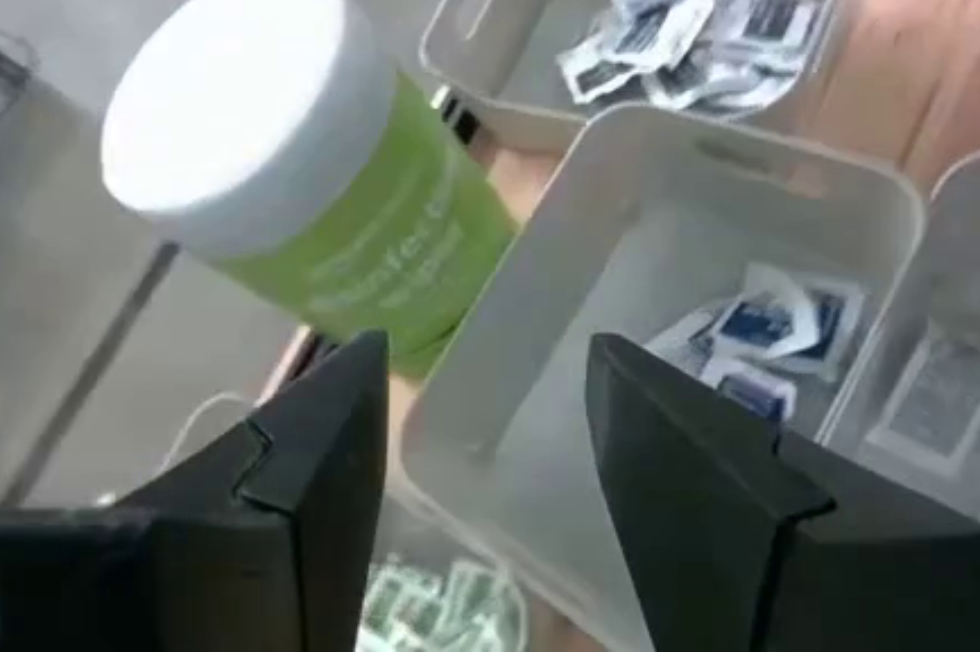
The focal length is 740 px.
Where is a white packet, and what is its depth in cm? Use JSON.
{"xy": [949, 390], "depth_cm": 28.4}
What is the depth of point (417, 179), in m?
0.264
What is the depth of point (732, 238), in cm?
35.6
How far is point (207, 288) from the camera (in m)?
1.795
